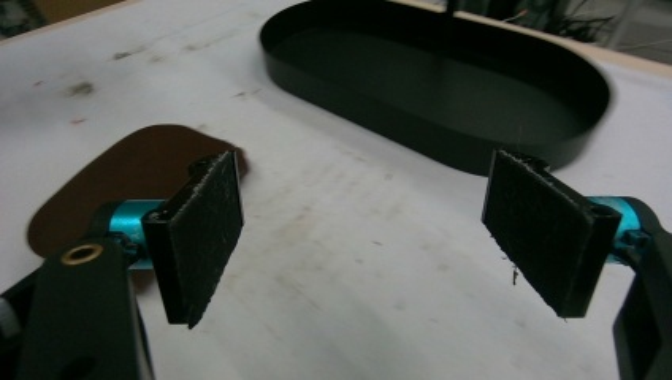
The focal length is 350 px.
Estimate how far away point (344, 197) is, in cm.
21.7
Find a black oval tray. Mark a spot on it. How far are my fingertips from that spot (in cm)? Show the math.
Where the fingertips would meet: at (362, 209), depth ≈ 11.2 cm
Black oval tray: at (463, 87), depth ≈ 29.4 cm
Forward = object depth - fingertip depth = 29.4 - 11.2 = 18.2 cm
Right of the fingertips ≈ 10.1 cm
Down from the fingertips ≈ -9.4 cm
Straight-line distance = sqrt(forward^2 + right^2 + down^2) = sqrt(18.2^2 + 10.1^2 + (-9.4)^2) = 22.8 cm
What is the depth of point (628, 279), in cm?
17.2
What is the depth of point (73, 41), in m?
0.396
